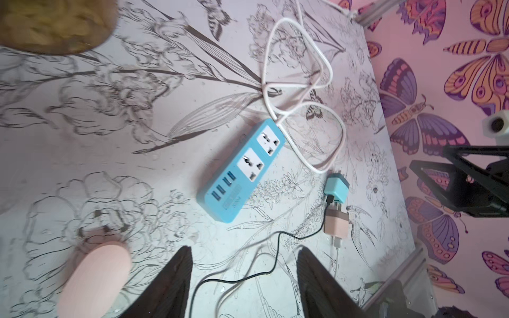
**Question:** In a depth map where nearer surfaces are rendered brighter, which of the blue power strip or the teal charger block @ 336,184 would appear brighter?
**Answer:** The blue power strip

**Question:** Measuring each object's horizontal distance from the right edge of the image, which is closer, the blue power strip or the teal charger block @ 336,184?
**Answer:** The teal charger block

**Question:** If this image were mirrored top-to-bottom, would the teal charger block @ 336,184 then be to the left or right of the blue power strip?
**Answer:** Right

